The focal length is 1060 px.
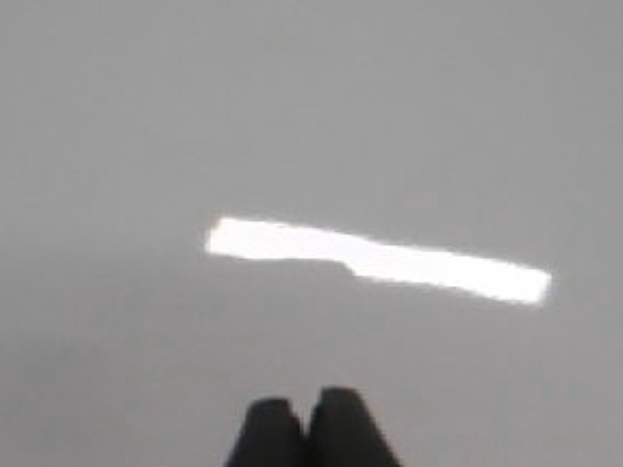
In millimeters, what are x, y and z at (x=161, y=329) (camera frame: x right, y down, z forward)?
(-27, 17, 194)

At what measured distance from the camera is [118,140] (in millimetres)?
194

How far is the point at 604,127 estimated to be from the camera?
0.648ft

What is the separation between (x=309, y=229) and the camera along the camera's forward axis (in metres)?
0.196

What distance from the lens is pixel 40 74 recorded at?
194mm

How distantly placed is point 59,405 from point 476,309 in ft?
0.254

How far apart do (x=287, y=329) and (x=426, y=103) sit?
0.161ft

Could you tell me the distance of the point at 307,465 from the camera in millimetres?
98

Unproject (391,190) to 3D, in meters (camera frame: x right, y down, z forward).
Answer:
(0.015, -0.008, 0.196)

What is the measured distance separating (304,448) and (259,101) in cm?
10.5

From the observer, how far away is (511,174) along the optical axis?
19.7 centimetres

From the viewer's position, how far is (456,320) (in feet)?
0.643

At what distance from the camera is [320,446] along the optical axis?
10.1 centimetres

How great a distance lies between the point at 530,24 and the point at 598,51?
0.013m

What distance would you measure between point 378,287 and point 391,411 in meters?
0.023

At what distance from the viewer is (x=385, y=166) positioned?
19.6 cm

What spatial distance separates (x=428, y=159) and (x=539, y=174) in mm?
21

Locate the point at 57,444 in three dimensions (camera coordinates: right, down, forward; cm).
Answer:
(-4.5, 3.8, 19.3)
